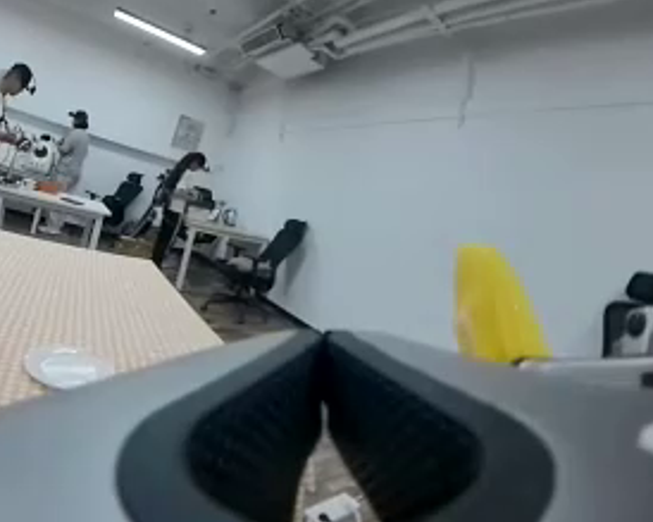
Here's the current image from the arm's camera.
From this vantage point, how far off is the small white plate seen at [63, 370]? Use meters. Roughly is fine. Approx. 0.54 meters
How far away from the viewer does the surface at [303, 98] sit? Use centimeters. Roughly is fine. Approx. 401 centimeters
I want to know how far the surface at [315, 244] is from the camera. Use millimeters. Approx. 3591 millimeters
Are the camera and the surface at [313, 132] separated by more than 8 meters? No
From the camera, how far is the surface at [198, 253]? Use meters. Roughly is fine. Approx. 4.97 meters
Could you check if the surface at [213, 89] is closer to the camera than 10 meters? Yes
